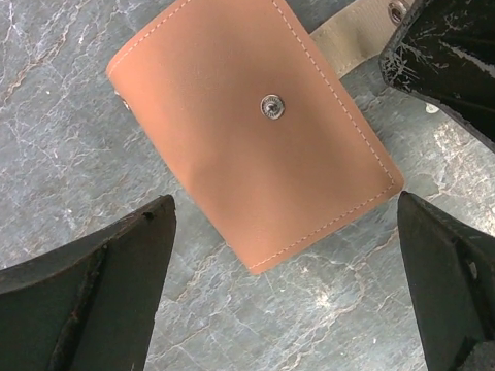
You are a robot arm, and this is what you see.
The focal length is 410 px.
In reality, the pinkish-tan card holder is 7.5 centimeters wide.
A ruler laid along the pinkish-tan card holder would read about 10.5 centimeters.
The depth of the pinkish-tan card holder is 15.3 centimeters.
